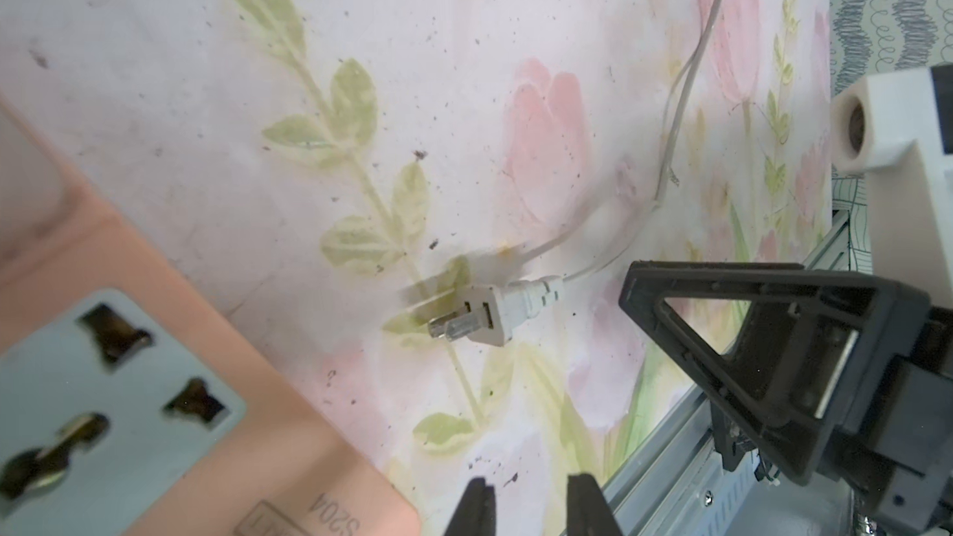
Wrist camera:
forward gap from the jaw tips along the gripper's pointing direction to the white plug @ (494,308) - 2 in
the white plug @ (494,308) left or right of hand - left
